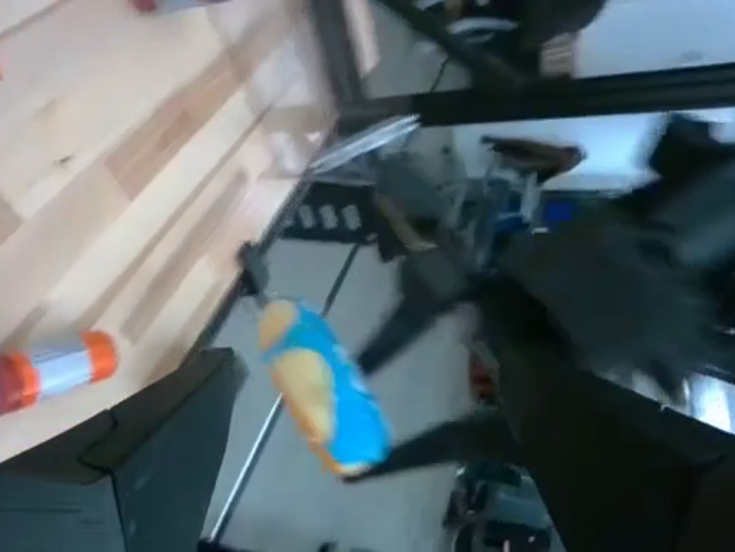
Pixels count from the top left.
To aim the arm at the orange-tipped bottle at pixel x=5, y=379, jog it 19.3 centimetres left and 9.1 centimetres down.
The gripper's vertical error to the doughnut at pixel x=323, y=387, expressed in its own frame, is 4.4 centimetres down.
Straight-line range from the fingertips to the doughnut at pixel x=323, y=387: 7.7 centimetres.
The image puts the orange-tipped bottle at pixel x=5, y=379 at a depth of 27.8 centimetres.
